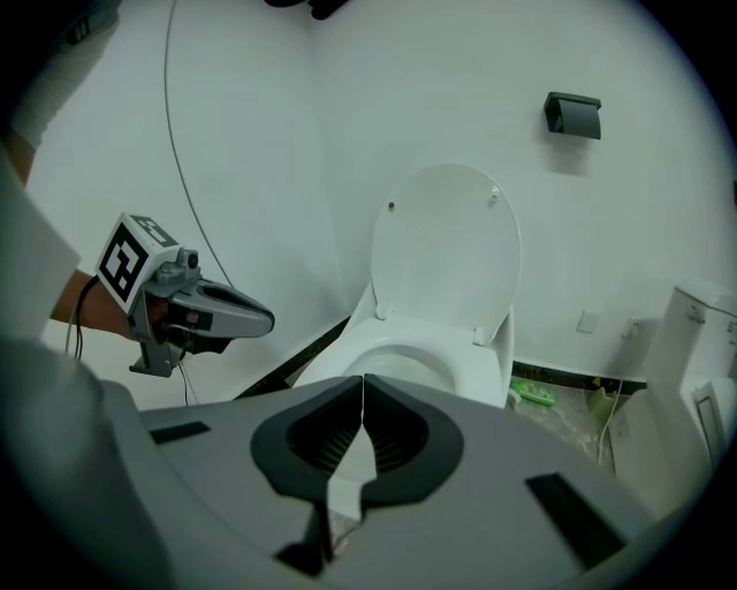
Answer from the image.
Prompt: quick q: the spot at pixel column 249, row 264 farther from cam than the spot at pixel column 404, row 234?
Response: yes

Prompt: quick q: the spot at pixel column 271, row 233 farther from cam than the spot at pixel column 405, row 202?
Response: yes

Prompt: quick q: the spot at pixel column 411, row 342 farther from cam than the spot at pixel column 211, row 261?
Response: no

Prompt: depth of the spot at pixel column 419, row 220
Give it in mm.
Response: 427 mm

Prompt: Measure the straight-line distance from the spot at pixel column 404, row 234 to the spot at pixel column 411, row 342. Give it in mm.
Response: 285 mm

